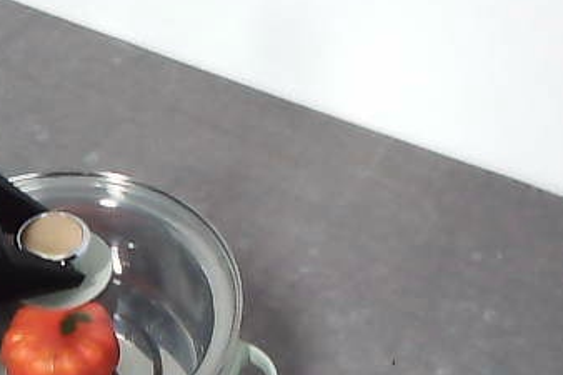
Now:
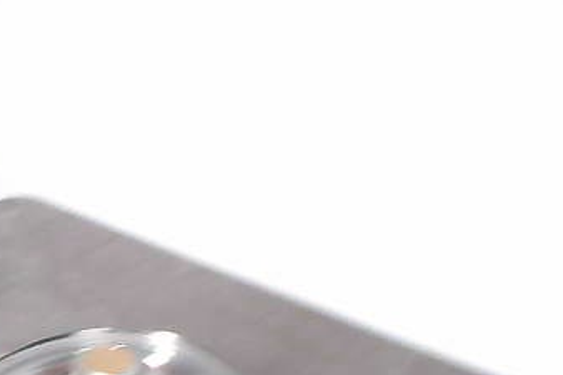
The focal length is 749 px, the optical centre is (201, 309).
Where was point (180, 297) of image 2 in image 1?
[120, 96]
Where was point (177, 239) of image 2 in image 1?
[108, 19]
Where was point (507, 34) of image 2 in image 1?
out of view
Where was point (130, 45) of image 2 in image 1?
out of view
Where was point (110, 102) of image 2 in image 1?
out of view
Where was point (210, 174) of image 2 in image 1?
out of view
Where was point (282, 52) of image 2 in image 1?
out of view
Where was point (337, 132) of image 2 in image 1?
out of view
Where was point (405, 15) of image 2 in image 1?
out of view
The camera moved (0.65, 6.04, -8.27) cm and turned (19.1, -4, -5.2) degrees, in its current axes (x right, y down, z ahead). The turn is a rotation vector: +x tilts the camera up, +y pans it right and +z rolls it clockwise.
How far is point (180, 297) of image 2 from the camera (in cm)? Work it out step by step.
In image 1: (120, 96)
Lens distortion: small
Corrected for the turn = (120, 96) rotated by (-19.1, 4, 5.2) degrees = (183, 348)
Shift in y = 348 - 297 = 51 px
Pixels from centre = 348 - 309 = 39 px
Depth = (focal length · move down - pixels from centre · move ahead) / shift = (749 · 6.04 - 39 · (-8.27)) / 51 = (4523.96 - (-322.53)) / 51 = 4846.49 / 51 = 95.0 cm
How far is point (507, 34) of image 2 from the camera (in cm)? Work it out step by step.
In image 1: out of view, so can't triangulate
Depth by eye ≈ 70.5 cm
